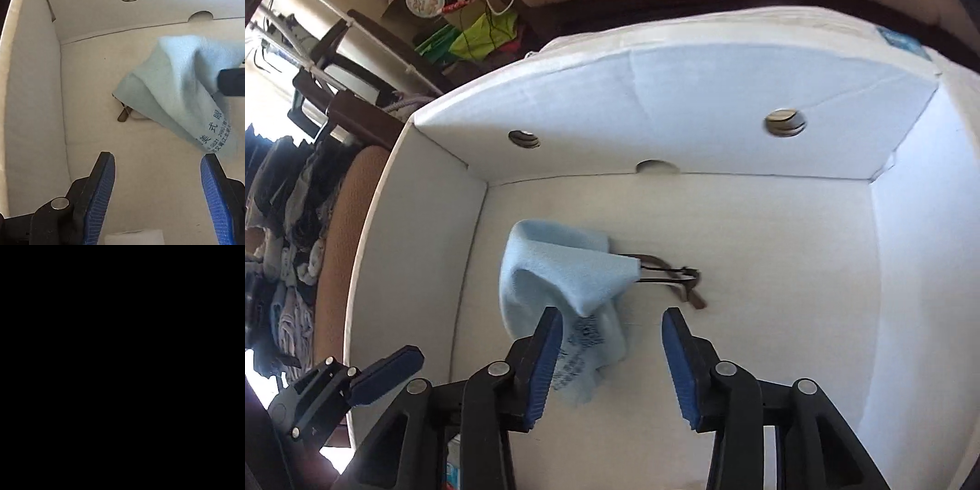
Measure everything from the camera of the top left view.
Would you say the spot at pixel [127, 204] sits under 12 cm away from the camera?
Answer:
No
